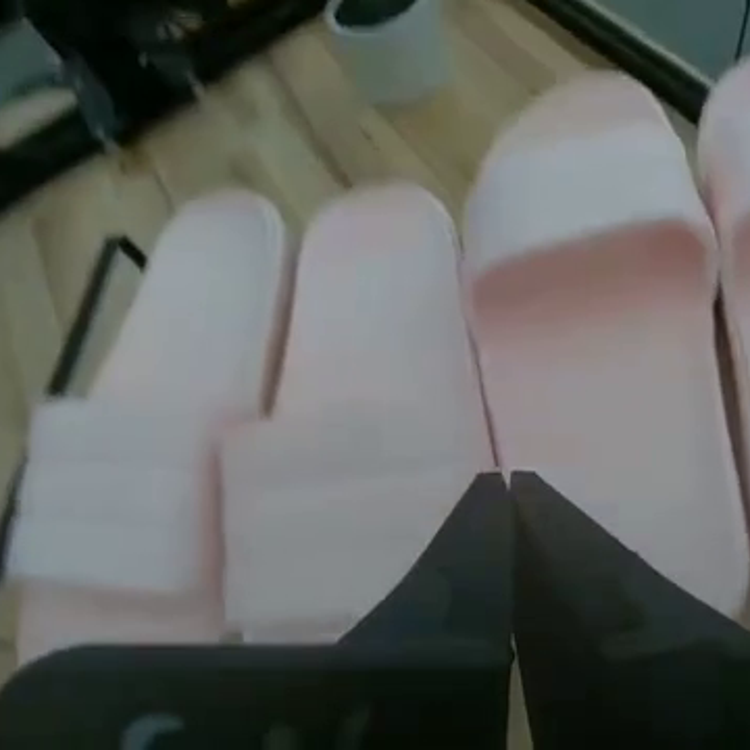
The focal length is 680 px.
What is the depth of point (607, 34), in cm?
56.8
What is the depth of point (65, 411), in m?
0.262
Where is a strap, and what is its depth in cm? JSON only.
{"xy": [569, 188], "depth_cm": 25.1}
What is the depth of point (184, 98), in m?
0.704
